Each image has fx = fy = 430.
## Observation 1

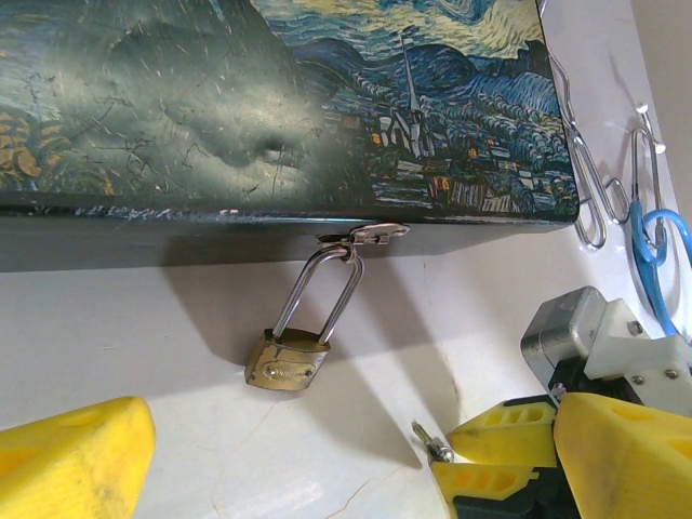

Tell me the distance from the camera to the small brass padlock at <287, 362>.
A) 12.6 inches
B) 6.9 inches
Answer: B)
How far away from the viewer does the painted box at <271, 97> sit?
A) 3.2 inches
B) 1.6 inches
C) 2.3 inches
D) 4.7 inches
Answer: D)
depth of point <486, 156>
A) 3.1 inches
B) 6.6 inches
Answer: B)
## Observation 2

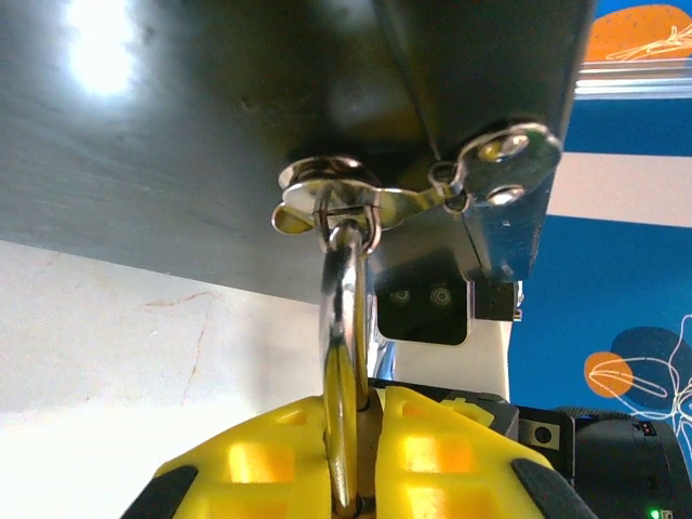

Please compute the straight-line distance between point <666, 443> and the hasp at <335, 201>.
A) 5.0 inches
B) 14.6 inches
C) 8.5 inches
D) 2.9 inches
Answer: C)
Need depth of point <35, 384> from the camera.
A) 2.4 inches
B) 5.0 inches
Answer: B)
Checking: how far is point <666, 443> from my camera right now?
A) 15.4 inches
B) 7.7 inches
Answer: B)
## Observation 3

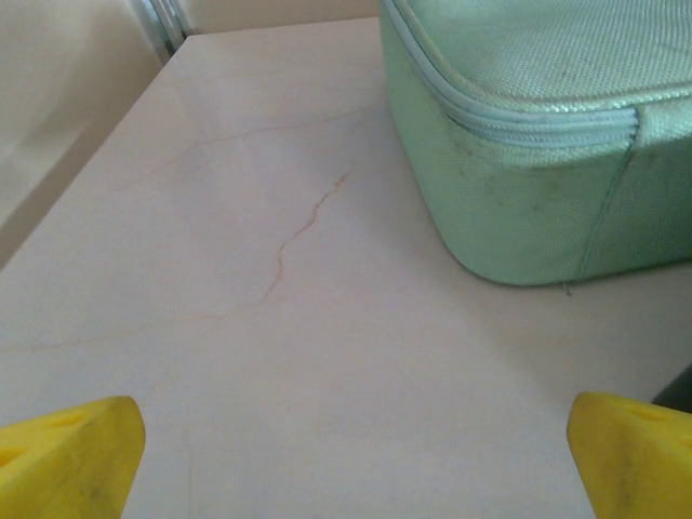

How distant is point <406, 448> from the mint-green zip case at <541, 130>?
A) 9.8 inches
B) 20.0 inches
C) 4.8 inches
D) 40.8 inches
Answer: C)
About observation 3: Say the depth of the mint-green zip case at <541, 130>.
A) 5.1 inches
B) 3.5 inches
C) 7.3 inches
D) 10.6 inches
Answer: A)
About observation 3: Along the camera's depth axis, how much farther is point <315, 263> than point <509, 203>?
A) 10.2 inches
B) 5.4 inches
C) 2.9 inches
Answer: C)
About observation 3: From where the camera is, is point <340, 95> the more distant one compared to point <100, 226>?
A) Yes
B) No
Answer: A)
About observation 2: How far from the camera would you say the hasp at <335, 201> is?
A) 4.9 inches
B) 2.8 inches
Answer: B)
